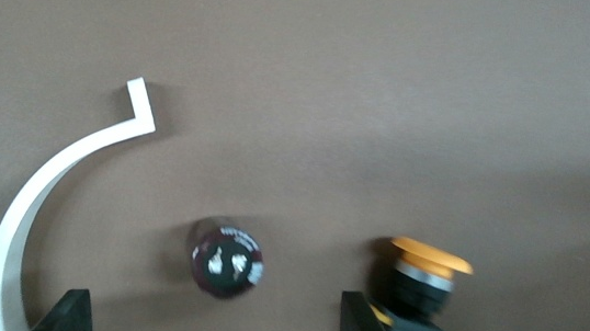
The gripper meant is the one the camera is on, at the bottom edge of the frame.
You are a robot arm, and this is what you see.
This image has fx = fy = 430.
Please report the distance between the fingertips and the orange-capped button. 11.4 cm.
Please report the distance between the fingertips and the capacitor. 2.1 cm.
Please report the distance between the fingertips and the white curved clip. 9.3 cm.
